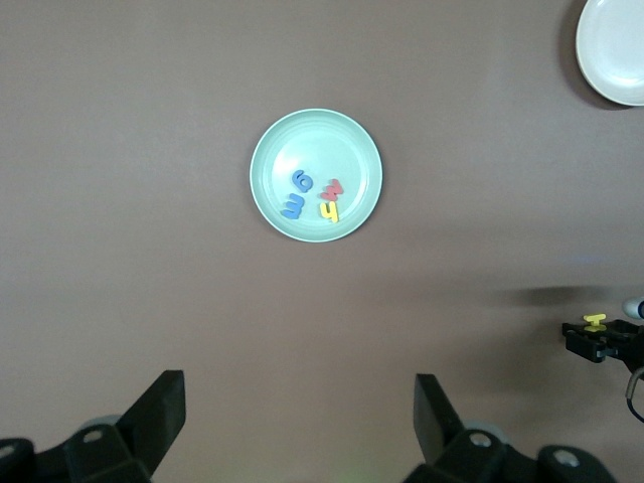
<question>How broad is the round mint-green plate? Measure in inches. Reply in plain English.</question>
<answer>Measured across, the round mint-green plate comes to 7.8 inches.</answer>
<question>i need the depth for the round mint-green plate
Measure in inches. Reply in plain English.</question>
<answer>The round mint-green plate sits 23.5 inches from the camera.</answer>
